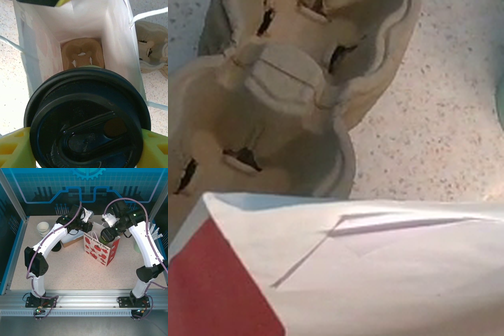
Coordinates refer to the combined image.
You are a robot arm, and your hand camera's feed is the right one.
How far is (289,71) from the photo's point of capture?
0.311m

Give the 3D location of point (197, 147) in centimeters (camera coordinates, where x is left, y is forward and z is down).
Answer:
(7.2, 32.1, -1.1)

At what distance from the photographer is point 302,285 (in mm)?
132

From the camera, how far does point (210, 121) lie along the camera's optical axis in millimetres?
321

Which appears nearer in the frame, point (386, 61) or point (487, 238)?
point (487, 238)

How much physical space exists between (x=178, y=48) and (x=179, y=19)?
0.91 inches

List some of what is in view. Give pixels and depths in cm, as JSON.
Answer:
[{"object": "loose cardboard carrier", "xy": [274, 71], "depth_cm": 30.8}]

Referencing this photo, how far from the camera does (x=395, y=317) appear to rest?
0.167 metres

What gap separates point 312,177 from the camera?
31.1 cm

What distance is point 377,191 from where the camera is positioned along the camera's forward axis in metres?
0.417

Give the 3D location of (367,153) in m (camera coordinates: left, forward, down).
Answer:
(-0.020, 0.428, -0.009)

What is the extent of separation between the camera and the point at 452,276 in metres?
0.133

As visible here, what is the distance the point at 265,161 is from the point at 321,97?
0.044 m

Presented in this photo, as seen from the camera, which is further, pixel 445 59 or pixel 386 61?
pixel 445 59

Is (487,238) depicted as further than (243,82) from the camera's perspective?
No

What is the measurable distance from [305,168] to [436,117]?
0.173m

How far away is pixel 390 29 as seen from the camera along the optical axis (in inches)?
13.62

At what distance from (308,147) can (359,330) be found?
149 mm
